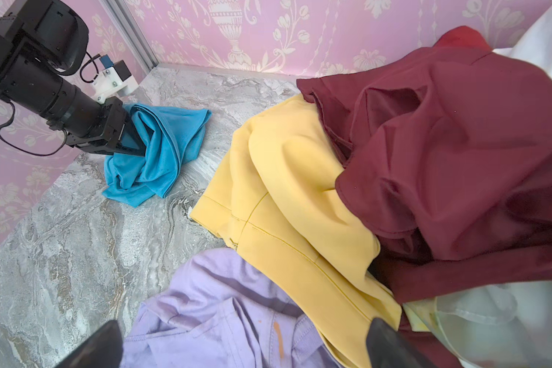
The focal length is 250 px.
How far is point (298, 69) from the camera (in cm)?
51.6
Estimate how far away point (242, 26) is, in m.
0.50
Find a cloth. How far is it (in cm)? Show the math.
Pixel: (162, 147)
Edge pixels: (134, 207), (169, 106)
Apparent size = sqrt((169 - 134)**2 + (207 - 106)**2) = 107 px
True size ~ 19.9 cm
Depth = focal length * true size / apparent size = 250 * 19.9 / 107 = 46.5 cm
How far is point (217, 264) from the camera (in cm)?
29.3
